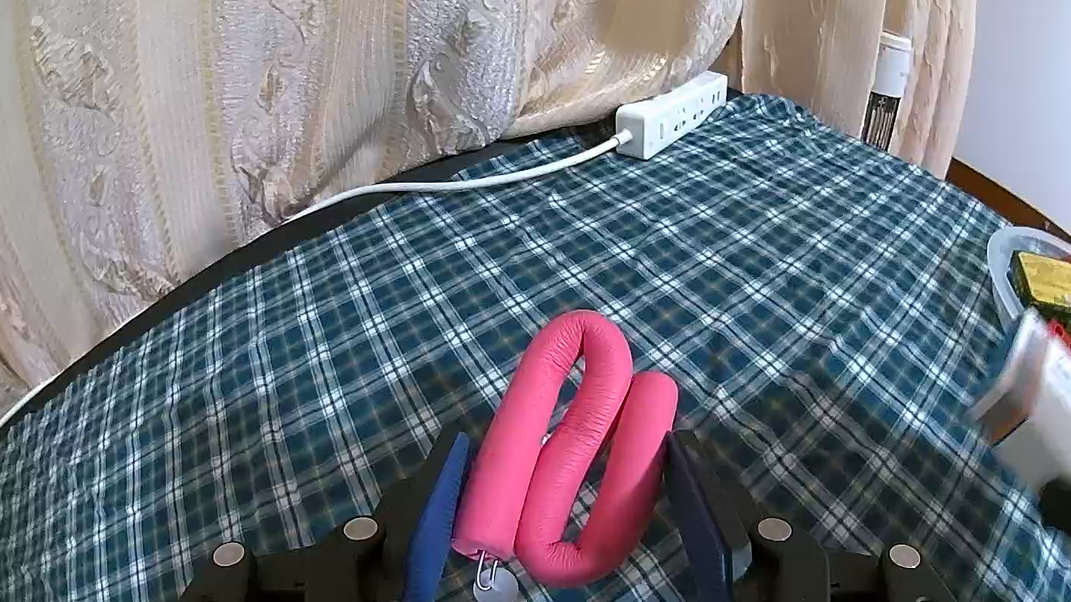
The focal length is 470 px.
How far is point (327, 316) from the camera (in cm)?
26.3
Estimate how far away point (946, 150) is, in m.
1.030
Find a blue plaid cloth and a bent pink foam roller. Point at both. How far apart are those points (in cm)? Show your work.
Blue plaid cloth: at (804, 280), depth: about 25.5 cm
Bent pink foam roller: at (523, 485), depth: about 10.6 cm
Difference across the image: about 16.7 cm
Depth difference = 25.5 - 10.6 = 14.9 cm
Distance = sqrt(difference across the image^2 + depth difference^2) = sqrt(16.7^2 + 14.9^2) = 22.4 cm
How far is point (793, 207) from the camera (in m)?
0.315
